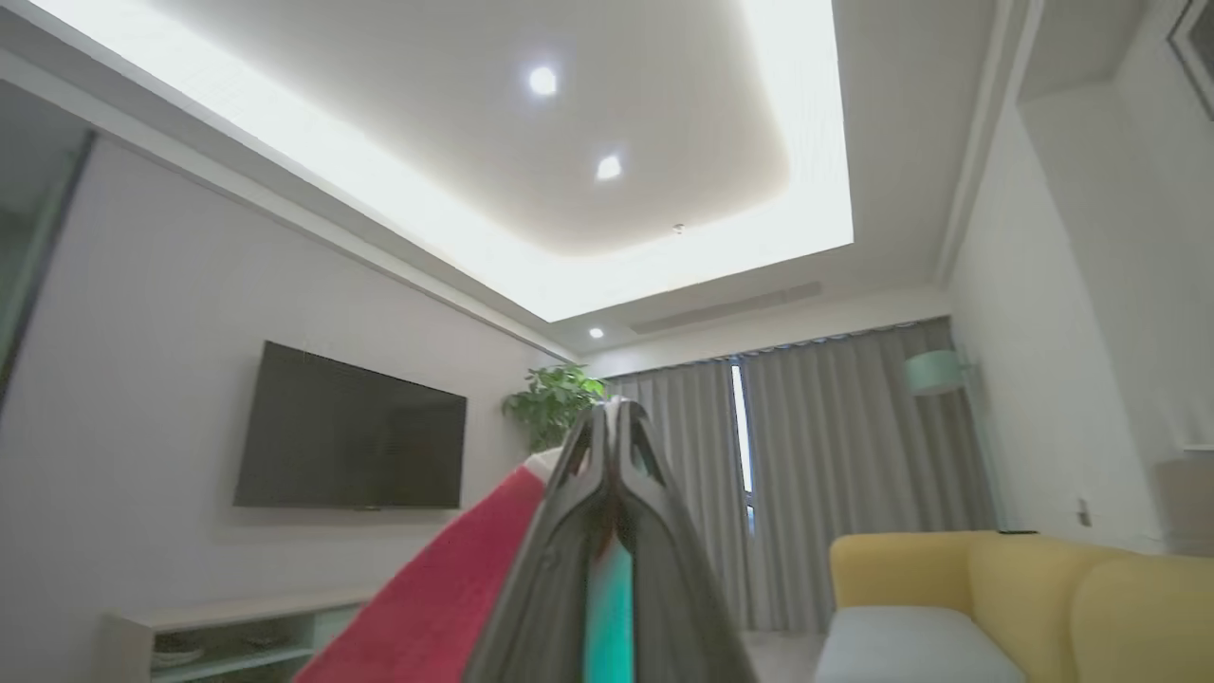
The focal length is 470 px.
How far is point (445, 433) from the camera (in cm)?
280.6
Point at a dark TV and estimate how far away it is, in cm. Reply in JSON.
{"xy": [356, 433], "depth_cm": 231.7}
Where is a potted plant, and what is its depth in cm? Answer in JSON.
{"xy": [562, 392], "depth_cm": 338.2}
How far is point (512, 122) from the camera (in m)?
2.059
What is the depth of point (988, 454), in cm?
273.9
